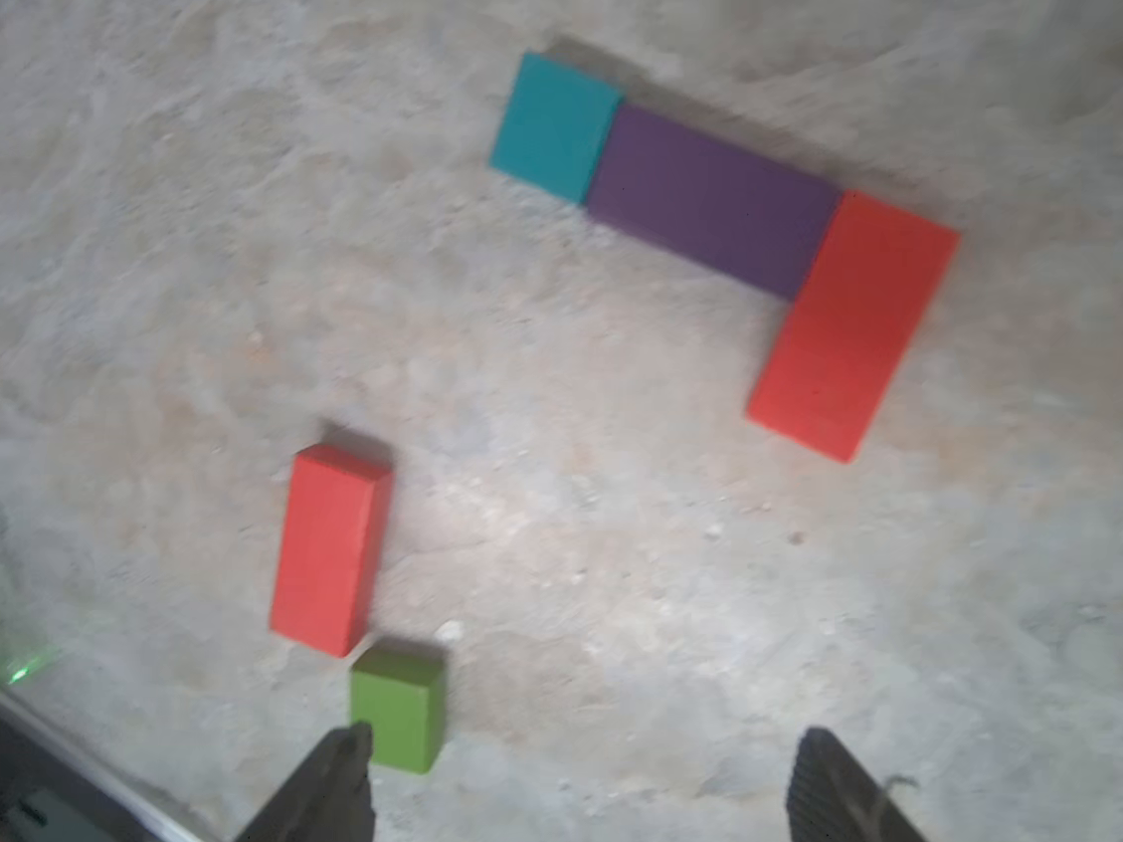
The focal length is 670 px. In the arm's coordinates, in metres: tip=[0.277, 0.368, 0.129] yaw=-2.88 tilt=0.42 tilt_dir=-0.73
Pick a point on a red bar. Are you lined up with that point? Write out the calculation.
Red bar: pixel (852, 326)
Going straight down, the gripper lands at: (671, 503)
Gap right in the image ≈ 0.047 m
Gap up in the image ≈ 0.052 m
Image right, in the arm's axes = (cos(yaw), sin(yaw)) = (cos(-2.88), sin(-2.88)) = (-0.966, -0.259)
Image up, in the arm's axes = (-sin(yaw), cos(yaw)) = (0.259, -0.966)
Move = gap right · image right + gap up · image up = 0.047 · (-0.966, -0.259) + 0.052 · (0.259, -0.966) = (-0.032, -0.062) m
Target = tip + move = (0.277, 0.368) + (-0.032, -0.062) = (0.245, 0.306) m
Distance to move = √((-0.032)² + (-0.062)²) = 0.070 m
Lined up (within 0.02 m)? 0.070 ≥ 0.02, so no
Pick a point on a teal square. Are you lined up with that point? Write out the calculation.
Teal square: pixel (555, 127)
Going straight down, the gripper lands at: (671, 503)
Gap right in the image ≈ -0.031 m
Gap up in the image ≈ 0.100 m
Image right, in the arm's axes = (cos(yaw), sin(yaw)) = (cos(-2.88), sin(-2.88)) = (-0.966, -0.259)
Image up, in the arm's axes = (-sin(yaw), cos(yaw)) = (0.259, -0.966)
Move = gap right · image right + gap up · image up = -0.031 · (-0.966, -0.259) + 0.100 · (0.259, -0.966) = (0.056, -0.089) m
Target = tip + move = (0.277, 0.368) + (0.056, -0.089) = (0.333, 0.279) m
Distance to move = √(0.056² + (-0.089)²) = 0.105 m
Lined up (within 0.02 m)? 0.105 ≥ 0.02, so no
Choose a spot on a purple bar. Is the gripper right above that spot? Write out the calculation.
Purple bar: pixel (714, 198)
Going straight down, the gripper lands at: (671, 503)
Gap right in the image ≈ 0.012 m
Gap up in the image ≈ 0.083 m
Image right, in the arm's axes = (cos(yaw), sin(yaw)) = (cos(-2.88), sin(-2.88)) = (-0.966, -0.259)
Image up, in the arm's axes = (-sin(yaw), cos(yaw)) = (0.259, -0.966)
Move = gap right · image right + gap up · image up = 0.012 · (-0.966, -0.259) + 0.083 · (0.259, -0.966) = (0.010, -0.083) m
Target = tip + move = (0.277, 0.368) + (0.010, -0.083) = (0.287, 0.285) m
Distance to move = √(0.010² + (-0.083)²) = 0.084 m
Lined up (within 0.02 m)? 0.084 ≥ 0.02, so no
